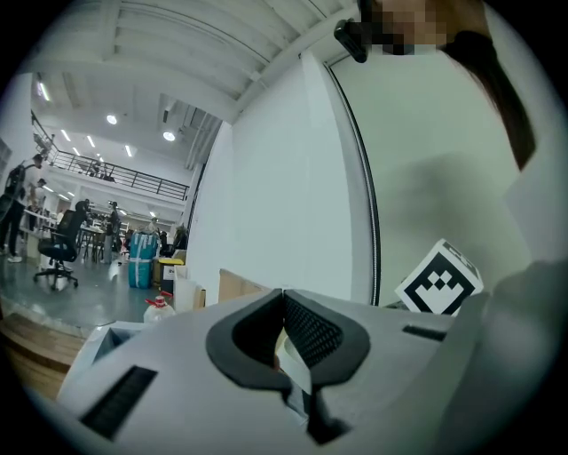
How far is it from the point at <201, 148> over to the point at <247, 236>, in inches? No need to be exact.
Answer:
263 in
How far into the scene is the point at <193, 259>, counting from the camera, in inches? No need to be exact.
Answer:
57 in
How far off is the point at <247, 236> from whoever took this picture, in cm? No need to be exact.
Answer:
58 cm
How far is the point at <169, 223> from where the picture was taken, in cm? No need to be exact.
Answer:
508 cm
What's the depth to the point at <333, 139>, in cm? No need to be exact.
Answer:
32 cm
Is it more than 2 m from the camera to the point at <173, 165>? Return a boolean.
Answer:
True
